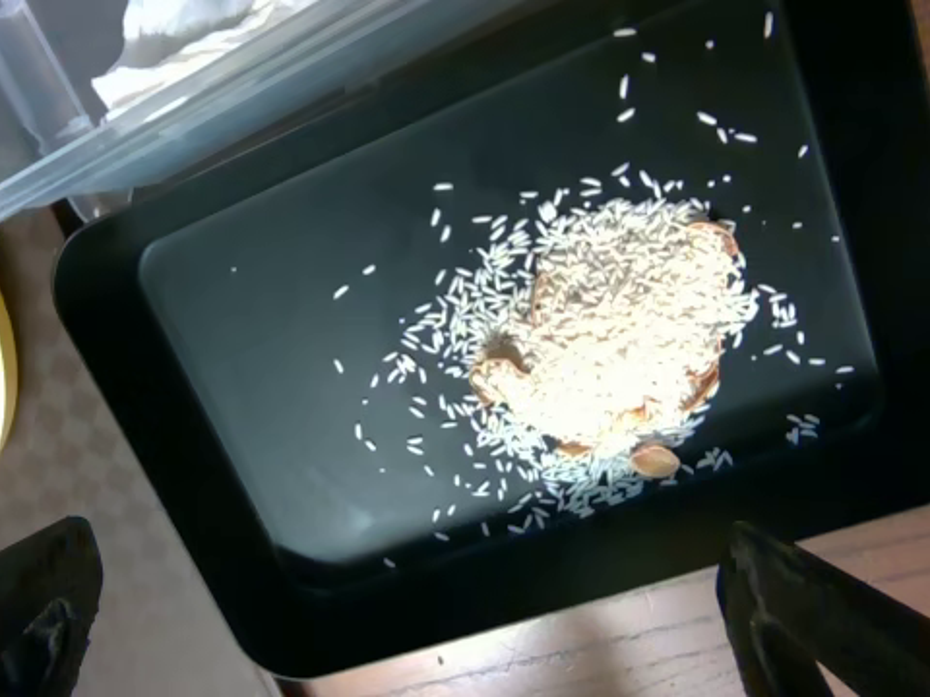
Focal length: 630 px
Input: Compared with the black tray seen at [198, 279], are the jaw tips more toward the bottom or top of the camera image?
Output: bottom
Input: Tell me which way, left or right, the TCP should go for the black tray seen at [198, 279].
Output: left
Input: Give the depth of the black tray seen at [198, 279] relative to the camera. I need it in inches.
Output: 9.7
